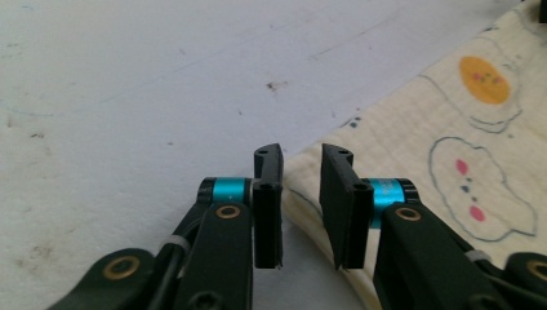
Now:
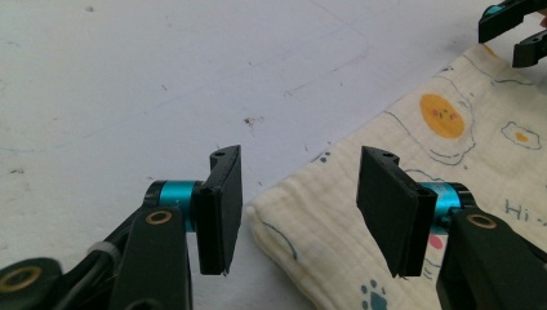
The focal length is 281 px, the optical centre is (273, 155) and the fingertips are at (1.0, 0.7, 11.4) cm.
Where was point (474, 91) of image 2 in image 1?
[521, 53]
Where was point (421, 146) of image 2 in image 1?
[460, 112]
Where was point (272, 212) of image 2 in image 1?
[299, 179]
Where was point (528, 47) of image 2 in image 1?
out of view
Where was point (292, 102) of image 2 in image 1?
[317, 67]
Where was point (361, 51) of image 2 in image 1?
[391, 12]
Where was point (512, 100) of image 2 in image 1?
out of view
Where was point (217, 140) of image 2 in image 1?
[239, 105]
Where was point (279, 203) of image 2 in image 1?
[307, 170]
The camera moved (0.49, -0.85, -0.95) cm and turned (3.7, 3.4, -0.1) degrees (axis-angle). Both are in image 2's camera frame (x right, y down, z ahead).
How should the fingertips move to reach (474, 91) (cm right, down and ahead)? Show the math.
In image 1: (521, 53)
Lens distortion: small
With the camera's turn undone = (521, 53) rotated by (-3.7, -3.4, 0.1) degrees = (488, 78)
Parallax in x = 488 - 474 = 14 px
Pixels from centre = 488 - 273 = 215 px
Depth = (focal length * move right - pixels from centre * move ahead) / parallax = (281 * 0.49 - 215 * (-0.95)) / 14 = (137.69 - (-204.25)) / 14 = 341.94 / 14 = 24.4 cm
Right of the camera: about 17.6 cm
Down from the camera: about -5.6 cm
Offset = (right, down, depth) - fingertips = (17.6, -5.6, 24.4) - (1.0, 0.7, 11.4) = (16.6, -6.3, 13.0) cm
Would the fingertips close on that exact spot? no
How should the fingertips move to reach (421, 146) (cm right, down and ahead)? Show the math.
In image 1: (460, 112)
Lens distortion: small, but the point shifts too little to triangulate reliably
Estimated depth: about 19.0 cm
Right of the camera = (x - centre x) * depth / focal length = (421 - 273) * 19.0 / 281 = 10.0 cm
Down from the camera = (y - centre y) * depth / focal length = (146 - 155) * 19.0 / 281 = -0.6 cm
Offset = (right, down, depth) - fingertips = (10.0, -0.6, 19.0) - (1.0, 0.7, 11.4) = (9.0, -1.3, 7.6) cm
Would the fingertips close on that exact spot? no
